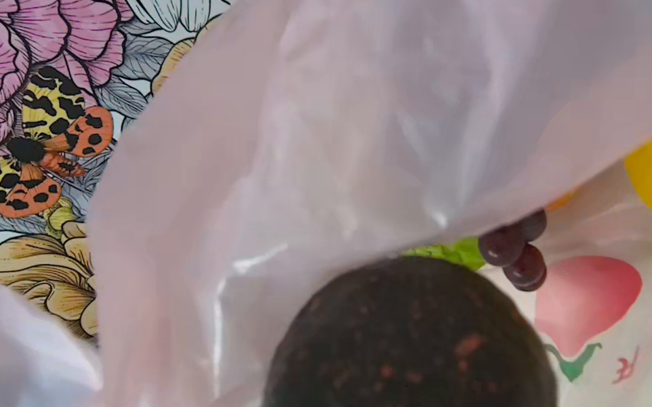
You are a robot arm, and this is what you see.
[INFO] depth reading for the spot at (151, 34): 45.9 cm
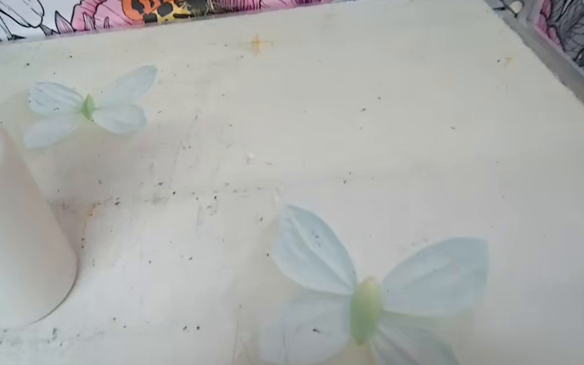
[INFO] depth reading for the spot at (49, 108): 32.2 cm
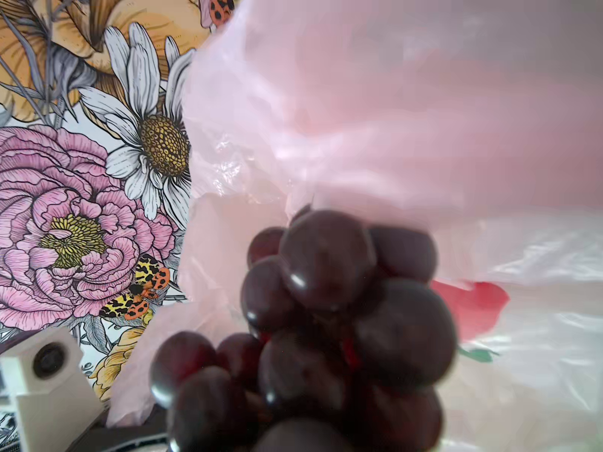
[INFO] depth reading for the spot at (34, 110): 32.7 cm
